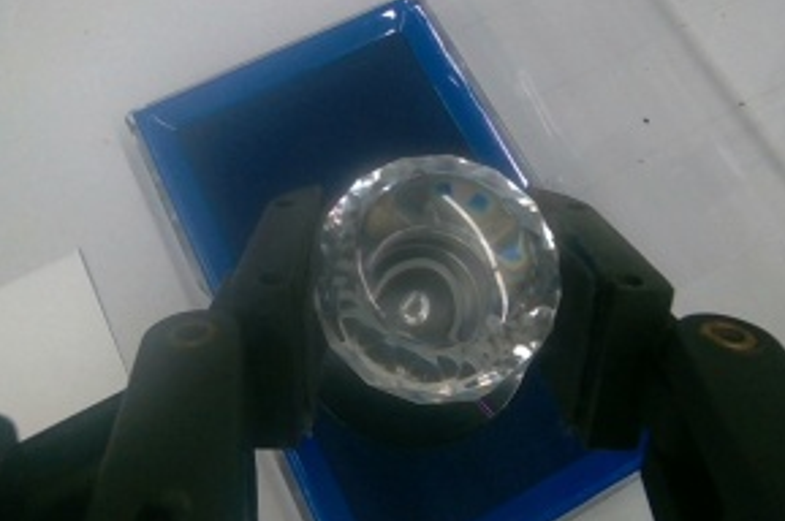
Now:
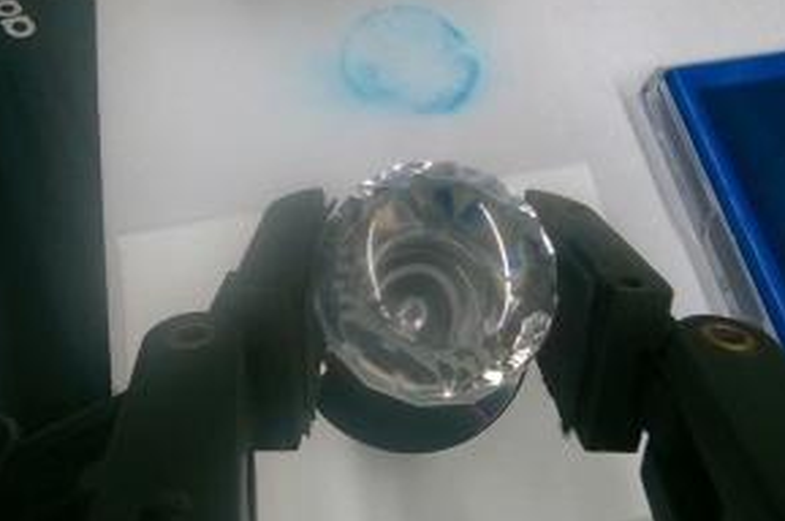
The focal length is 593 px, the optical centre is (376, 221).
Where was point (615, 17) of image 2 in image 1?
[116, 41]
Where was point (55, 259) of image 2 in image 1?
out of view
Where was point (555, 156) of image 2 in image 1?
[41, 250]
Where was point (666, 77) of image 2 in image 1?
[141, 117]
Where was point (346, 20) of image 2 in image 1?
out of view
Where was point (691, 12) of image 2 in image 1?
[212, 7]
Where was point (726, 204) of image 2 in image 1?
[212, 274]
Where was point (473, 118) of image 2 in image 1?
out of view
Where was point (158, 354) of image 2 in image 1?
on the gripper
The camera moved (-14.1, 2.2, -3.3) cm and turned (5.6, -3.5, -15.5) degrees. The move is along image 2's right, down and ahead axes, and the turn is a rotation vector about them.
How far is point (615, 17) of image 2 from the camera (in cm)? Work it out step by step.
Match in image 1: (116, 41)
Lens distortion: small
Without the rotation = (116, 41) rotated by (-5.6, 3.5, 15.5) degrees = (211, 51)
Parallax in x = 211 - 615 = -404 px
Pixels from centre = 211 - 376 = -165 px
Depth = (focal length * move right - pixels from centre * move ahead) / parallax = (593 * (-14.1) - (-165) * (-3.3)) / (-404) = (-8361.3 - 544.5) / (-404) = -8905.8 / (-404) = 22.0 cm
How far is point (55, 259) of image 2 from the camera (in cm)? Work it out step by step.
Match in image 1: out of view, so can't triangulate
Depth by eye: about 18.6 cm
